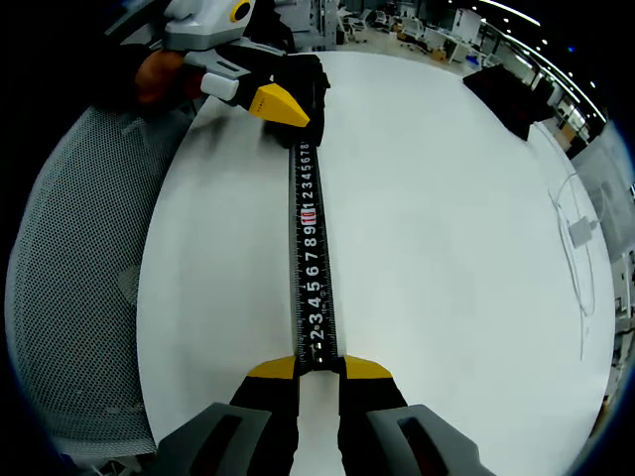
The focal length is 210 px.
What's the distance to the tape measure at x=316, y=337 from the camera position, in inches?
4.3
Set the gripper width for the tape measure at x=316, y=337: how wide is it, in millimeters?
22
